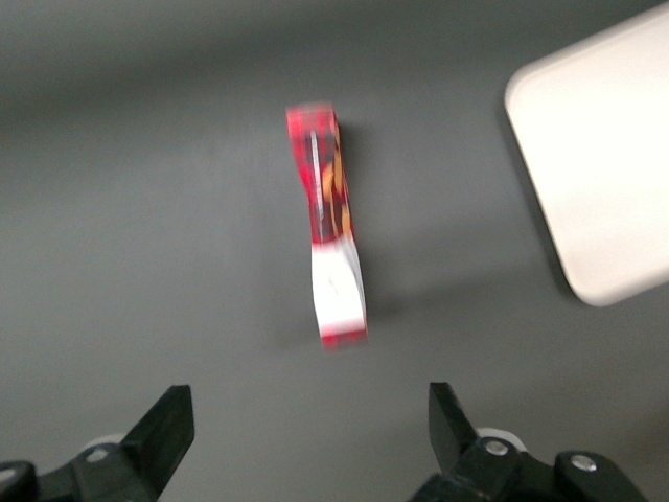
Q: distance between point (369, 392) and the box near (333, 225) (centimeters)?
22.3 centimeters
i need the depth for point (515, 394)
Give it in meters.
0.472 meters
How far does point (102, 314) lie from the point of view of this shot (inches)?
18.1 inches
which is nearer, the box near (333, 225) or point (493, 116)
The box near (333, 225)
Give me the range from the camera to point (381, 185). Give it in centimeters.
44.0 centimeters
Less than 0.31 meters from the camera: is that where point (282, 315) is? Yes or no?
No
